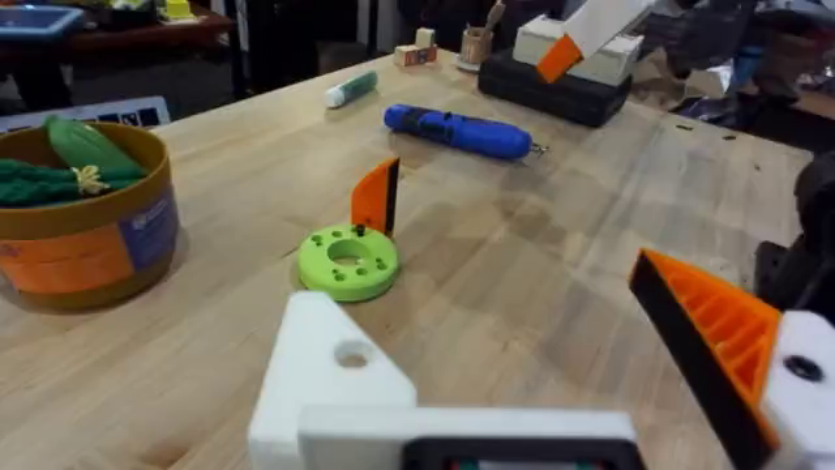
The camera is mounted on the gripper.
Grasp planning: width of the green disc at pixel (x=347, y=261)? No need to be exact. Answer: 9 cm
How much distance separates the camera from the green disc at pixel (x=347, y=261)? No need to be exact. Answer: 43 cm
